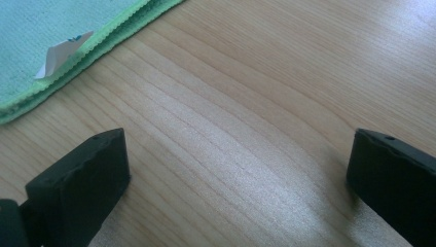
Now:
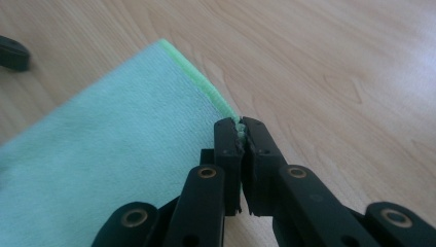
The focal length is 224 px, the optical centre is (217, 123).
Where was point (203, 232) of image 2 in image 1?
on the gripper
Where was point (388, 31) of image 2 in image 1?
out of view
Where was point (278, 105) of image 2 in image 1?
out of view
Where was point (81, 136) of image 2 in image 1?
out of view
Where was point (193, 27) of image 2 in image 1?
out of view
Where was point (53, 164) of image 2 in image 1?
out of view
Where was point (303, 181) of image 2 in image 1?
on the gripper
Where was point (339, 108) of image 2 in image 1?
out of view
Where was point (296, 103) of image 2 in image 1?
out of view
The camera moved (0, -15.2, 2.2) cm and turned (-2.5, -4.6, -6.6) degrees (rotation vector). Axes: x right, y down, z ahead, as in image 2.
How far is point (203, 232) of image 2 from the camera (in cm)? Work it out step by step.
Same point in image 1: it moves with the camera, so can't triangulate
Estimated depth ≈ 4.9 cm
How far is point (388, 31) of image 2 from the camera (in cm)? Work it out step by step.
Same point in image 1: out of view, so can't triangulate
Estimated depth ≈ 18.1 cm
